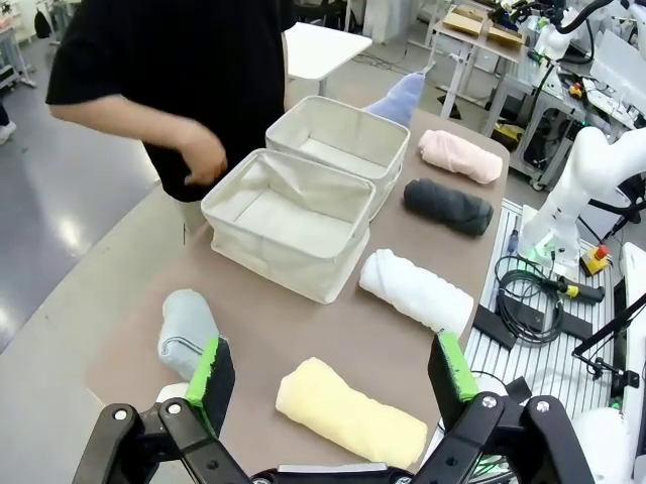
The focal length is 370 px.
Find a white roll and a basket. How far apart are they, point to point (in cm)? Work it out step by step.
White roll: pixel (420, 294), depth: about 62.6 cm
Basket: pixel (288, 216), depth: about 79.2 cm
Gap across the image: about 28.9 cm
Depth gap = 79.2 - 62.6 = 16.6 cm
Distance = sqrt(gap across the image^2 + depth gap^2) = sqrt(28.9^2 + 16.6^2) = 33.3 cm
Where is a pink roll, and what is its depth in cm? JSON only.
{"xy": [442, 150], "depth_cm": 90.3}
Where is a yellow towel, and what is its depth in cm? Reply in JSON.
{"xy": [315, 397], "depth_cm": 51.1}
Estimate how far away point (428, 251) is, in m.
0.775
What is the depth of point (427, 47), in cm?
379.6
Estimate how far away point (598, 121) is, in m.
1.705
